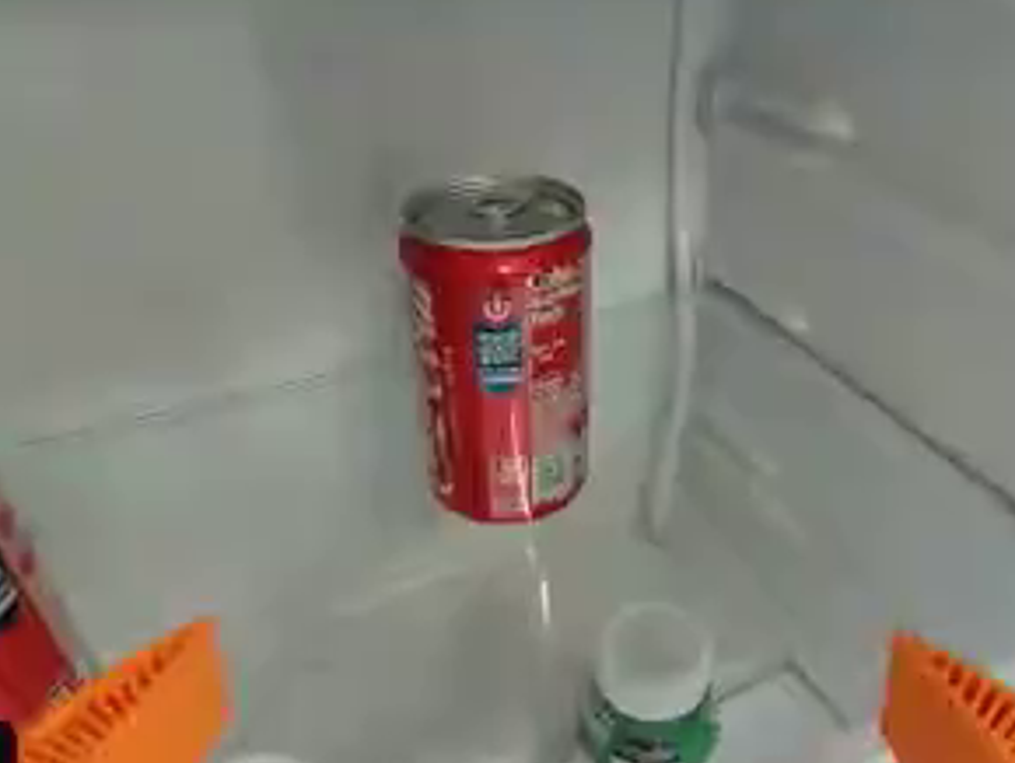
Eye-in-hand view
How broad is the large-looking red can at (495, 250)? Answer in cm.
about 5.0 cm
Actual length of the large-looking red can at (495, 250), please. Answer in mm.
about 108 mm
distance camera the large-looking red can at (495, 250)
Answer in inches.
about 8.9 in
